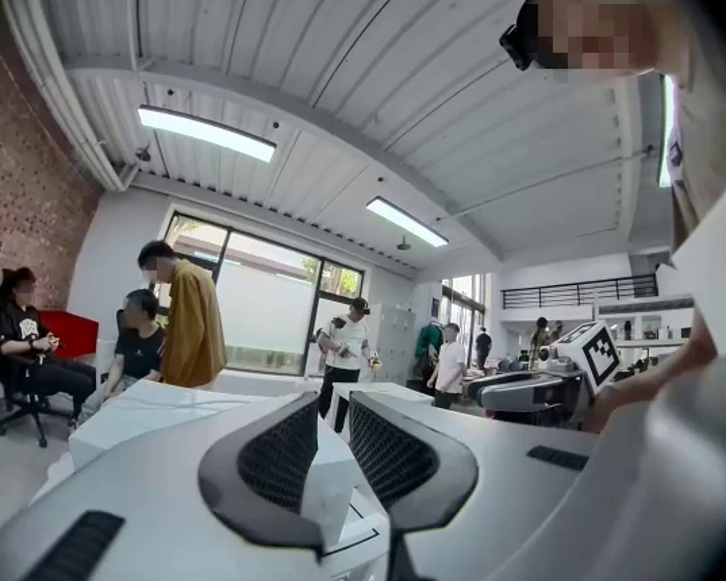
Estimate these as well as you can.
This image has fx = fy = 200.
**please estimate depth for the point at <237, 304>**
2.869 metres

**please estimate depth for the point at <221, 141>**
1.195 metres

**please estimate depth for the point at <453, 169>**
1.838 metres

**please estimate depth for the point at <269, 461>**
0.069 metres

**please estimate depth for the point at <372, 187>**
2.274 metres

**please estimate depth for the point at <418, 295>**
4.890 metres

